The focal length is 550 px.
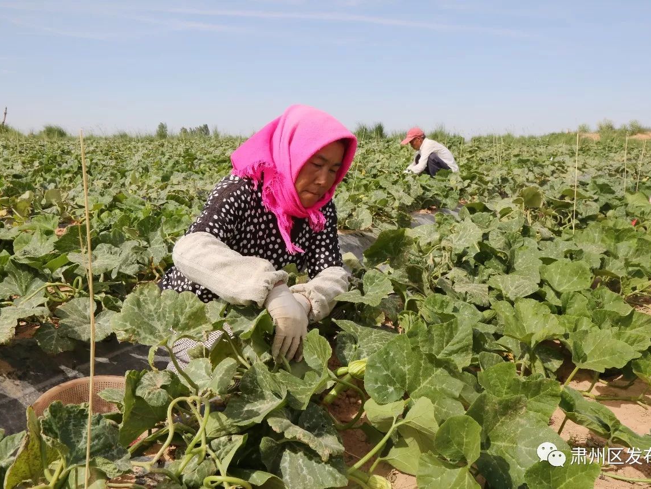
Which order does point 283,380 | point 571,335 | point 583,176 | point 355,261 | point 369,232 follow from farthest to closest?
1. point 583,176
2. point 369,232
3. point 355,261
4. point 571,335
5. point 283,380

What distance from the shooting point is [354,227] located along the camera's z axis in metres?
3.91

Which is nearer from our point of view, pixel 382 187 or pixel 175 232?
pixel 175 232

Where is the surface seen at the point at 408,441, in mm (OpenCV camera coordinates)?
(220, 523, 1471)

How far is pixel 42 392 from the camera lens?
6.14 ft

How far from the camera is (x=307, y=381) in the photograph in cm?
152

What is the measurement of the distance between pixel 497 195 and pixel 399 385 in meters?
4.50

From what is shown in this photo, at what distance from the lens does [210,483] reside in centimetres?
128

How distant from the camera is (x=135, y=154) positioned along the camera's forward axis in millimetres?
9695

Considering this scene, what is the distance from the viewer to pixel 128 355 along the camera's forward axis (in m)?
2.15

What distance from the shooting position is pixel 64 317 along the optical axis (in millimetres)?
1976

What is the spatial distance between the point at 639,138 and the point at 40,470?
86.2 feet

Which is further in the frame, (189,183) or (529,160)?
(529,160)

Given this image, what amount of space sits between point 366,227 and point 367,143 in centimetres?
1182

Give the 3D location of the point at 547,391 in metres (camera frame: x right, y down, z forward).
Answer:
(0.59, 0.39, 1.48)

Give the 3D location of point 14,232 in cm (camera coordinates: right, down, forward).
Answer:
(-167, -6, 294)

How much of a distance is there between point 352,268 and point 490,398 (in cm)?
130

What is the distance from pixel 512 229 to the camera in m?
3.40

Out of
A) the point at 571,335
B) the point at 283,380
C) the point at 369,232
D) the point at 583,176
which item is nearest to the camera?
the point at 283,380

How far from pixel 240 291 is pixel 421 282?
3.26ft

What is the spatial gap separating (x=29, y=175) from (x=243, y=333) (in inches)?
198

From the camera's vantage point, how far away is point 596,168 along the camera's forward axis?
919 centimetres

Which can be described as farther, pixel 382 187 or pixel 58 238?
pixel 382 187
